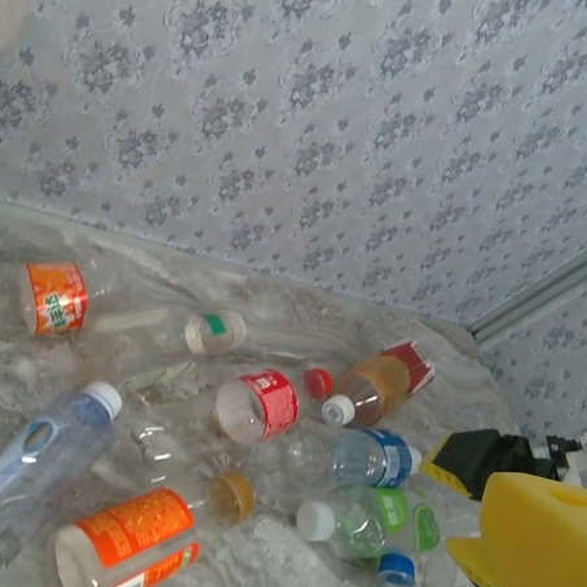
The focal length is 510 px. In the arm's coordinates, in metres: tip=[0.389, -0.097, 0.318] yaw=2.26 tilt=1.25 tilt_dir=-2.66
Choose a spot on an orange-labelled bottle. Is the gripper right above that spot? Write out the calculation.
Orange-labelled bottle: at (122, 543)
Going straight down, the gripper lands: below the image
Offset right in the image: about 0.064 m
Offset up in the image: about 0.068 m
Image right, in the arm's axes = (cos(yaw), sin(yaw)) = (cos(2.26), sin(2.26)) = (-0.636, 0.772)
Image up, in the arm's axes = (-sin(yaw), cos(yaw)) = (-0.772, -0.636)
Move = offset right * image right + offset up * image up = 0.064 * (-0.636, 0.772) + 0.068 * (-0.772, -0.636) = (-0.093, 0.006) m
New position = tip + move = (0.389, -0.097) + (-0.093, 0.006) = (0.296, -0.091) m
Length of the move = sqrt((-0.093)^2 + 0.006^2) = 0.093 m
Lined up (within 0.02 m)? 0.093 >= 0.02, so no
